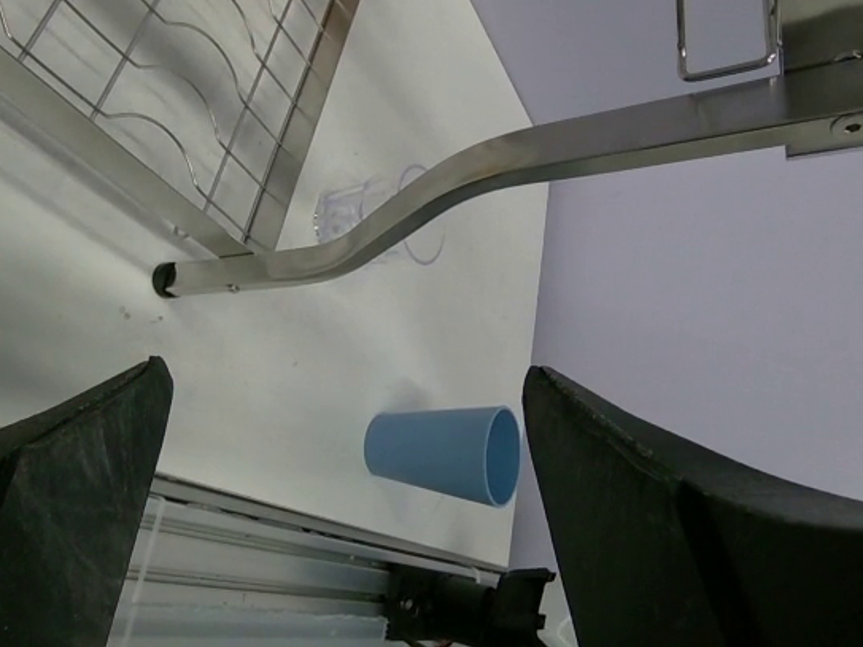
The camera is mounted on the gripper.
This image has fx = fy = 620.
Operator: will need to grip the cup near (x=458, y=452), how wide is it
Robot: 7 centimetres
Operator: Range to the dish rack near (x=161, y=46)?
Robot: 41 centimetres
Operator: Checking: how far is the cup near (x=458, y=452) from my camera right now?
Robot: 53 centimetres
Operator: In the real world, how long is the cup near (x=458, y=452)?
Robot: 14 centimetres
